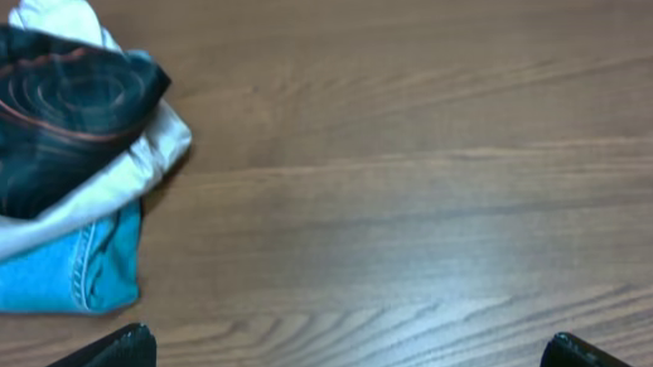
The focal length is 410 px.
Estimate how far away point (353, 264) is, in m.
0.39
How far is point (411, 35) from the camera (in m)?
0.53
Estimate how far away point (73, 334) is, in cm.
36.2
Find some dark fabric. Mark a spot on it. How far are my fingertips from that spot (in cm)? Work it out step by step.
Where the fingertips would meet: at (348, 347), depth: about 9.5 cm
Dark fabric: at (52, 114), depth: about 32.9 cm
Ahead = object depth - fingertip depth = 32.9 - 9.5 = 23.4 cm
Right of the fingertips: about -24.3 cm
Down from the fingertips: about -10.6 cm
Straight-line distance = sqrt(ahead^2 + right^2 + down^2) = sqrt(23.4^2 + (-24.3)^2 + (-10.6)^2) = 35.4 cm
